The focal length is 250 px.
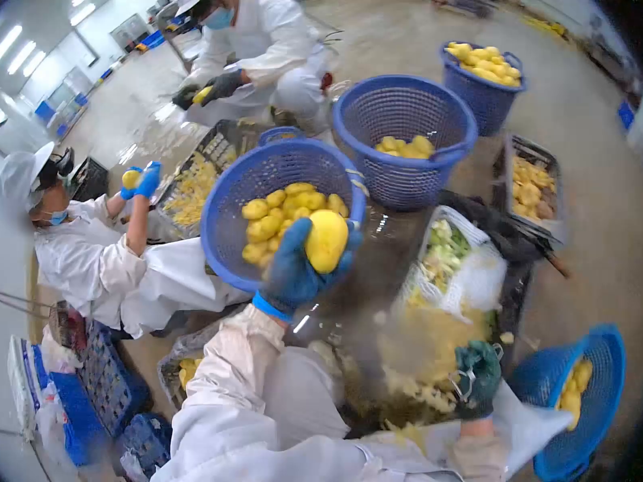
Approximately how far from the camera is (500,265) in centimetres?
52.3

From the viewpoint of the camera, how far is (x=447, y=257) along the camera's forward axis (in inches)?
23.00

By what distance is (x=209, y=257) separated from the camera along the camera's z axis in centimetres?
63.9

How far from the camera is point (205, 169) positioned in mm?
902

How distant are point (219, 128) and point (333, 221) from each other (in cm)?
87.4

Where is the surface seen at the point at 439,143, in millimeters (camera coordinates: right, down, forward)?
(487, -398, 871)

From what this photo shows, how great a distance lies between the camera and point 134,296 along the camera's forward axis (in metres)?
0.547

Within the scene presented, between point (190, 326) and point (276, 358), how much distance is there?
90.3cm

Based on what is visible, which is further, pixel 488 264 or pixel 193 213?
pixel 193 213

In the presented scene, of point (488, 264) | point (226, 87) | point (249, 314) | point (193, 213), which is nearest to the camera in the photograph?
point (249, 314)

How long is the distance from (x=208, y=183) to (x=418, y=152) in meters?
0.880

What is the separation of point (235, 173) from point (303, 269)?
20.18 inches

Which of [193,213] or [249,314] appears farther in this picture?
[193,213]

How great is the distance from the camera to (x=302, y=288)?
1.169 ft

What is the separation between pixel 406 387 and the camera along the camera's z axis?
43.0 cm

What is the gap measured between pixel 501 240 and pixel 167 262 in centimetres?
86.8

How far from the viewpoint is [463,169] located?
2.611 feet

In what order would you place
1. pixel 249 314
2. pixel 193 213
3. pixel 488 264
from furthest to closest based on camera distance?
pixel 193 213
pixel 488 264
pixel 249 314

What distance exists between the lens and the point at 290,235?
0.341 metres

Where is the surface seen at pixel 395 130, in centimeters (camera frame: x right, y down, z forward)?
(30.7, -45.4, 91.5)

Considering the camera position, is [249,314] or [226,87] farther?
[226,87]

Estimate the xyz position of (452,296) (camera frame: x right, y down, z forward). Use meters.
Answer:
(0.327, 0.134, 0.543)

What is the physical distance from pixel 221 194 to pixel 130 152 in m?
8.748
